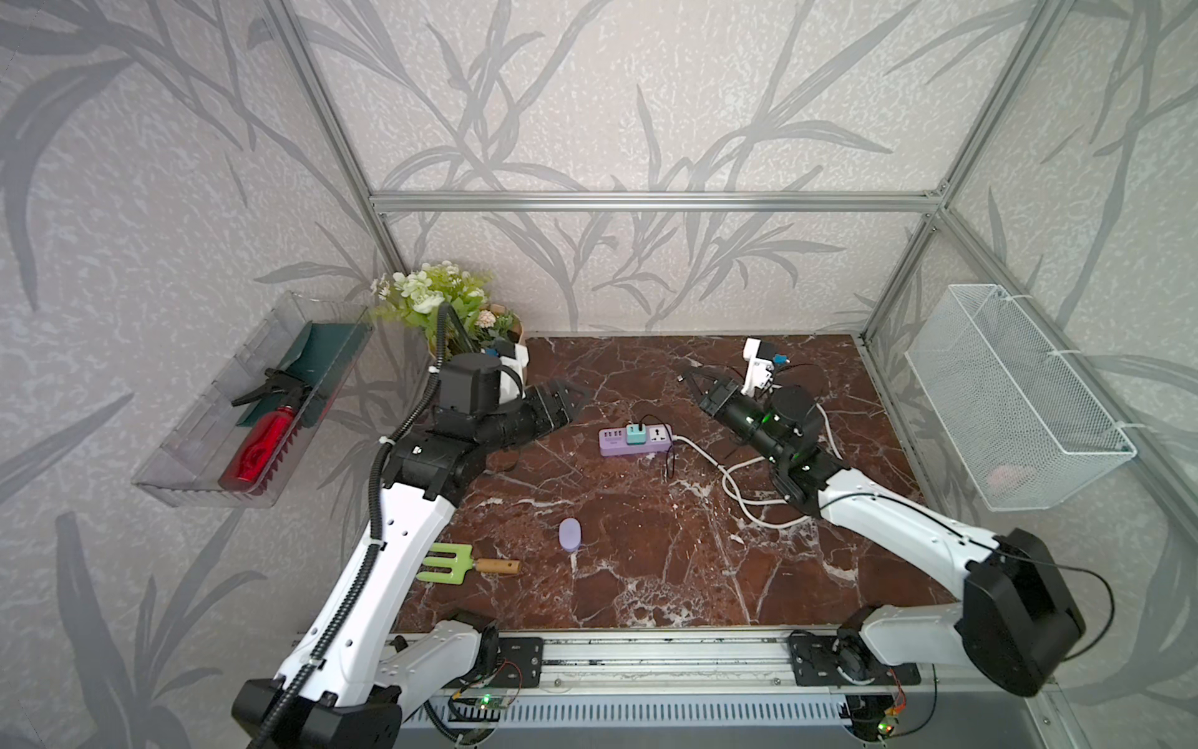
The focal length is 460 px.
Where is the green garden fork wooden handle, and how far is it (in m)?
(482, 565), 0.835 m
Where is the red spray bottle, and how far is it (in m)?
(266, 450), 0.600 m
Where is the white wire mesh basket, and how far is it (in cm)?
(1037, 438), 62.1 cm
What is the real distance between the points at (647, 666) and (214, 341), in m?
0.808
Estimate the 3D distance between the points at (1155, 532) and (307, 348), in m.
1.246
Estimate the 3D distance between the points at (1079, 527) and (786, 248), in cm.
72.4
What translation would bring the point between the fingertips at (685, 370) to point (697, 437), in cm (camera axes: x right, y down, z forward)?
6.0, 14.7, 27.8
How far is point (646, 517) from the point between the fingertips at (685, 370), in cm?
33.7
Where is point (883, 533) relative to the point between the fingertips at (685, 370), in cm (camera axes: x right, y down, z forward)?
19.8, 18.9, -23.2
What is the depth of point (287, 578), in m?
0.762
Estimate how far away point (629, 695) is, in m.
0.729
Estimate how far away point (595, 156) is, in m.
0.913
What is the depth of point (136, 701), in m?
0.523
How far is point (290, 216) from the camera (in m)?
0.769
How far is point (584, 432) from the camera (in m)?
1.037
